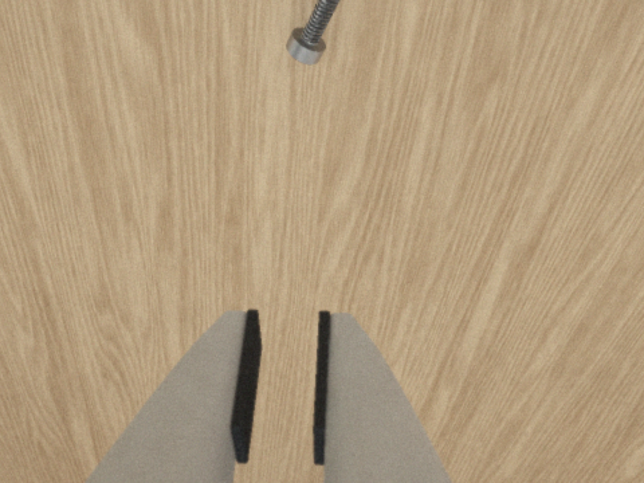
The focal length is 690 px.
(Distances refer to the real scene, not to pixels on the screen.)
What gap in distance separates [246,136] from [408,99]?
5.9cm

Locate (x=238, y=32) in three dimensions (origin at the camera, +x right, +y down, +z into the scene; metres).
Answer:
(-0.026, -0.066, 0.217)

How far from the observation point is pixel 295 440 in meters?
0.40

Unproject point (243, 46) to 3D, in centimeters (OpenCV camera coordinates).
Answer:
(-2.5, -6.2, 22.0)

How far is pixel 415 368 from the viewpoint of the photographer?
0.34 meters

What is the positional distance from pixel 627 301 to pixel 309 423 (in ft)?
0.61

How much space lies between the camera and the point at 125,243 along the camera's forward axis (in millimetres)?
291

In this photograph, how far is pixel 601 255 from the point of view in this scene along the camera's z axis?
275mm

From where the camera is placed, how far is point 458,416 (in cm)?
37.1

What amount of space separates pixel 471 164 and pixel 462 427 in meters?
0.19

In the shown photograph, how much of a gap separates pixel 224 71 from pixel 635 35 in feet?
0.43

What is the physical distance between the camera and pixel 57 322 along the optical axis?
0.34m

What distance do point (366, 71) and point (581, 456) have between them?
28.3 cm

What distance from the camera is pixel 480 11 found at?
0.673ft

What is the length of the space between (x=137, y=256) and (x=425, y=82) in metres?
0.15

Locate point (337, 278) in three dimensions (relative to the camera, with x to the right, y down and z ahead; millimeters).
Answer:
(7, 16, 297)

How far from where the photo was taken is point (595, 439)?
0.38 metres

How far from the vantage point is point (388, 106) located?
0.23 metres
